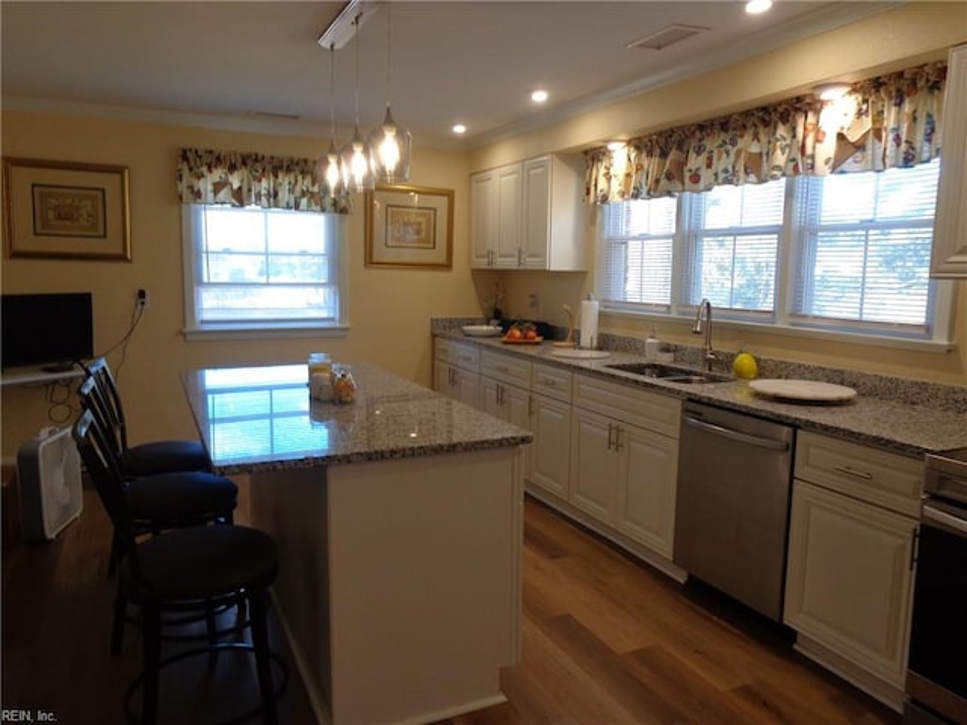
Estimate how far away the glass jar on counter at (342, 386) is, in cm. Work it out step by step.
Endpoints: (339, 363), (342, 404)
Actual size: about 15.4 cm
Apparent size = sqrt((342 - 339)^2 + (404 - 363)^2) = 41 px
Focal length: about 690 px
Distance = focal length * actual size / apparent size = 690 * 15.4 / 41 = 259.2 cm
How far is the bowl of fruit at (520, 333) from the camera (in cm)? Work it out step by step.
Endpoints: (502, 336), (543, 338)
Actual size: about 28.6 cm
Apparent size = sqrt((543 - 502)^2 + (338 - 336)^2) = 41 px
Distance = focal length * actual size / apparent size = 690 * 28.6 / 41 = 481.3 cm
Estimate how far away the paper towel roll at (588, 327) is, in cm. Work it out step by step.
Endpoints: (590, 299), (588, 349)
Actual size: about 31.7 cm
Apparent size = sqrt((590 - 588)^2 + (349 - 299)^2) = 50 px
Distance = focal length * actual size / apparent size = 690 * 31.7 / 50 = 437.5 cm
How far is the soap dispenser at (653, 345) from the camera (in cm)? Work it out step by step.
Endpoints: (653, 329), (651, 360)
Actual size: about 17.4 cm
Apparent size = sqrt((653 - 651)^2 + (360 - 329)^2) = 31 px
Distance = focal length * actual size / apparent size = 690 * 17.4 / 31 = 387.3 cm
